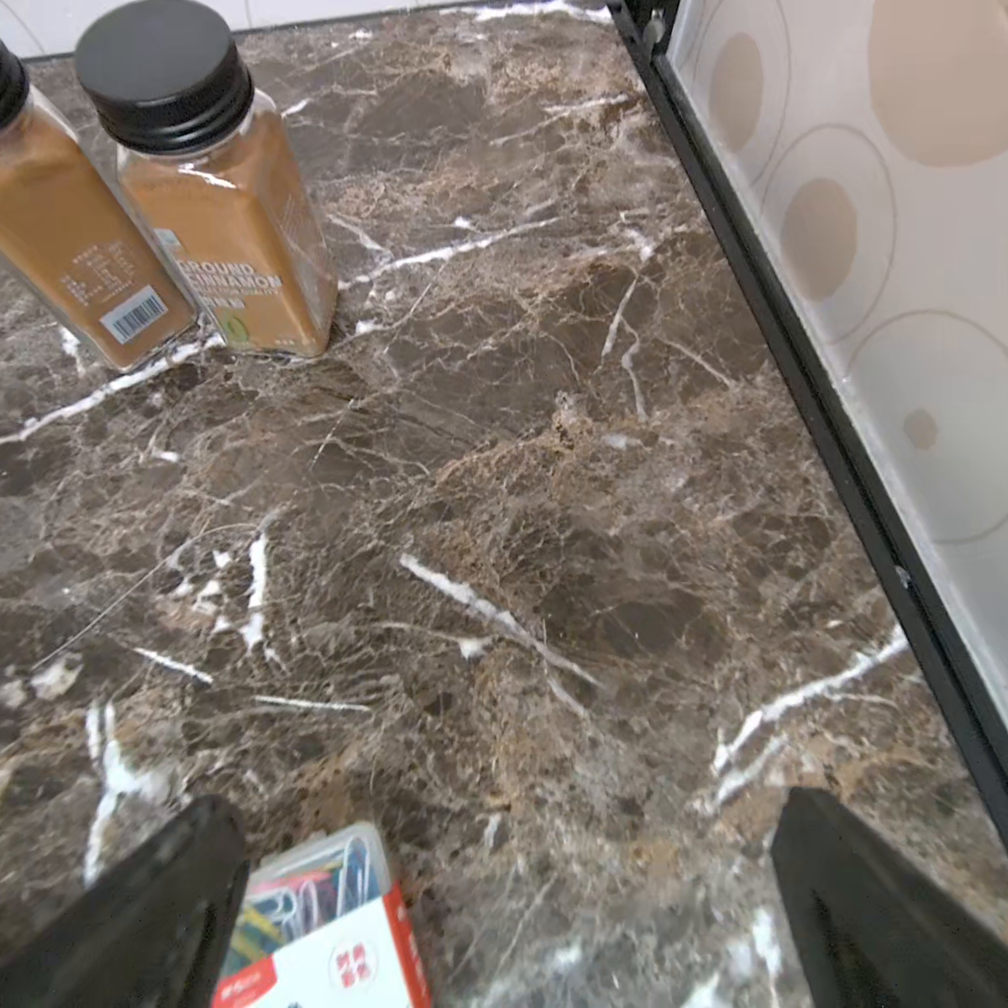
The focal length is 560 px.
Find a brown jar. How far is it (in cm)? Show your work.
Location: (207, 170)
Edge pixels: (140, 212), (291, 151)
Apparent size = sqrt((291 - 140)^2 + (212 - 151)^2) = 163 px
Physical size: about 5.0 cm
Distance from the camera = focal length * physical size / apparent size = 560 * 5.0 / 163 = 17.2 cm
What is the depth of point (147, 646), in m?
0.201
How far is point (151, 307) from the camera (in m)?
0.224
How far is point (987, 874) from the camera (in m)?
0.186
